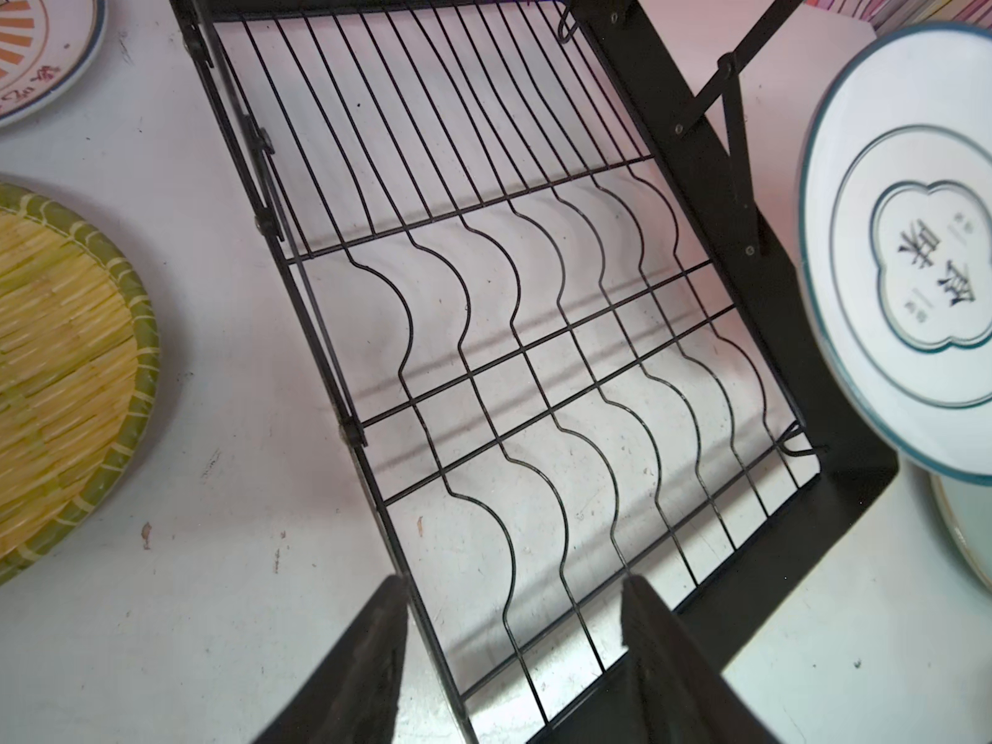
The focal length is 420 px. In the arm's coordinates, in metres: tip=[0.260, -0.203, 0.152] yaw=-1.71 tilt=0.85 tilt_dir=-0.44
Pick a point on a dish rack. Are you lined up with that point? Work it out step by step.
Dish rack: pixel (599, 420)
Spot straight below the gripper: (423, 558)
Offset right in the picture ≈ 0.099 m
Offset up in the picture ≈ 0.071 m
Picture right, in the arm's axes = (cos(yaw), sin(yaw)) = (cos(-1.71), sin(-1.71)) = (-0.139, -0.990)
Picture up, in the arm's axes = (-sin(yaw), cos(yaw)) = (0.990, -0.139)
Move = offset right × picture right + offset up × picture up = 0.099 × (-0.139, -0.990) + 0.071 × (0.990, -0.139) = (0.057, -0.108) m
Goal = tip + move = (0.260, -0.203) + (0.057, -0.108) = (0.317, -0.311) m
Length of the move = √(0.057² + (-0.108)²) = 0.122 m
Lined up (within 0.02 m)? 0.122 ≥ 0.02, so no
